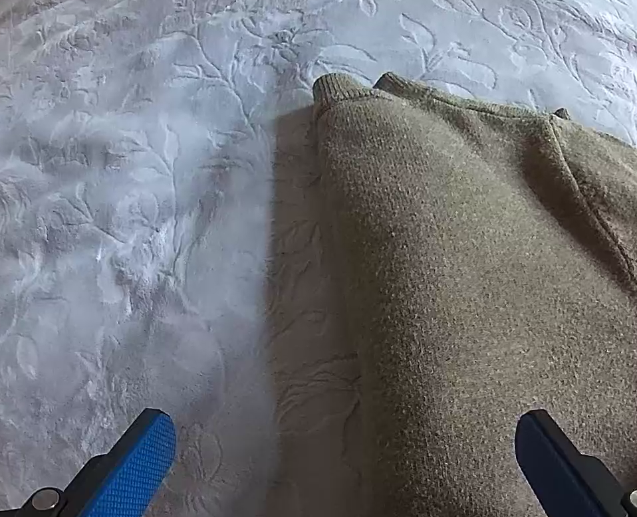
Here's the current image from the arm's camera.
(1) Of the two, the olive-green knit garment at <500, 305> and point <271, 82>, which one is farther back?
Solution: point <271, 82>
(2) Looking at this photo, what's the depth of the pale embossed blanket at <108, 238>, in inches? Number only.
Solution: 9.4
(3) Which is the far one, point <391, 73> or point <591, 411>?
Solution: point <391, 73>
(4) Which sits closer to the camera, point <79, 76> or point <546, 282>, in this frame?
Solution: point <546, 282>
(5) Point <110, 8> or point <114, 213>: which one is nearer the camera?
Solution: point <114, 213>
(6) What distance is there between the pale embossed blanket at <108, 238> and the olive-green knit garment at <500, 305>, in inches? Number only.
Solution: 9.0
